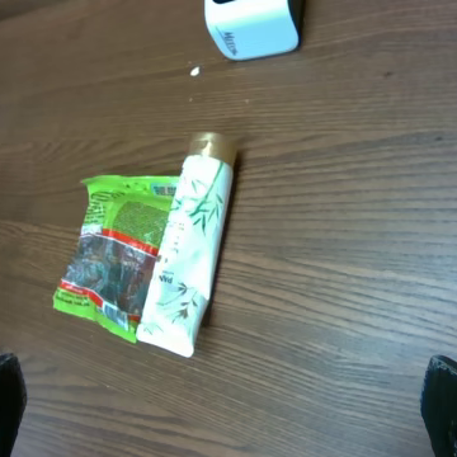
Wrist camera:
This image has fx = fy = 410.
Is the green packet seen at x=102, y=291 located at the right of the gripper, in this picture? Answer yes or no. no
How far past the fingertips, in the pointing direction, is the green packet (centimeters)? 29.1 centimetres
